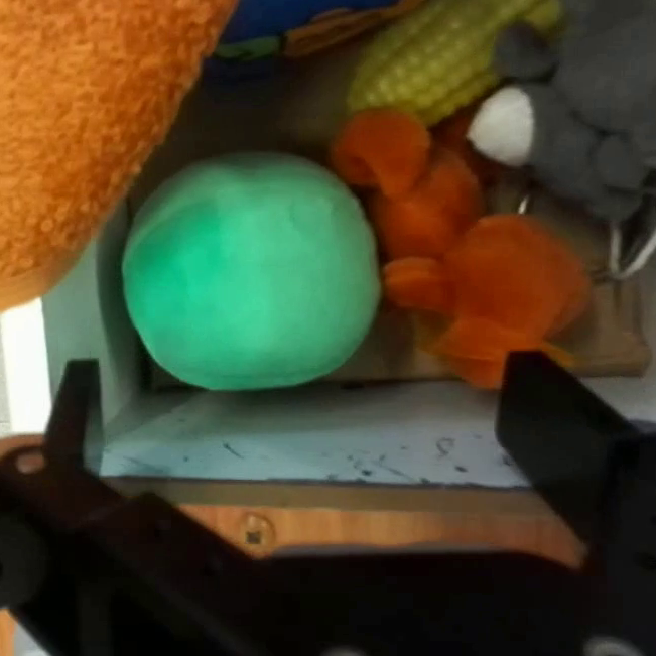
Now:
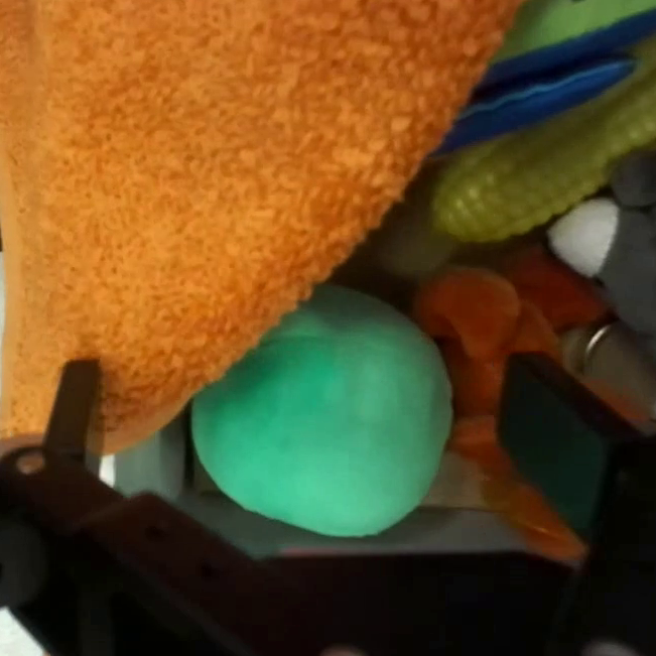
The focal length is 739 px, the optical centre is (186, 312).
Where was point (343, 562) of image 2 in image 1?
on the gripper
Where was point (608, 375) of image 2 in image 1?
[549, 226]
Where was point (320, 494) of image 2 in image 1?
[256, 347]
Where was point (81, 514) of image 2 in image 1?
on the gripper
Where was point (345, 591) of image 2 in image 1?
on the gripper
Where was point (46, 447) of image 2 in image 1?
on the gripper
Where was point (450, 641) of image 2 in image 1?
on the gripper
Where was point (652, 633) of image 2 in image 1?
on the gripper
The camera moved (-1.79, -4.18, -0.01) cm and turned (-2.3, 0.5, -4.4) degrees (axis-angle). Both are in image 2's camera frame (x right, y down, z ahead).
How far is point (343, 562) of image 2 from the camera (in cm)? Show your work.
Match in image 1: it moves with the camera, so can't triangulate
Estimated depth ≈ 9.6 cm
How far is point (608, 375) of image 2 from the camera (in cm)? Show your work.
Match in image 1: (549, 226)
Lens distortion: small
Corrected for the turn = (549, 226) rotated by (2.3, -0.5, 4.4) degrees = (549, 224)
Shift in y = 224 − 375 = -151 px
Pixels from centre = 224 − 312 = -88 px
Depth = (focal length × move down − pixels from centre × move ahead) / shift = (739 × (-4.18) − (-88) × (-0.01)) / (-151) = (-3089.02 − 0.88) / (-151) = -3089.9 / (-151) = 20.5 cm
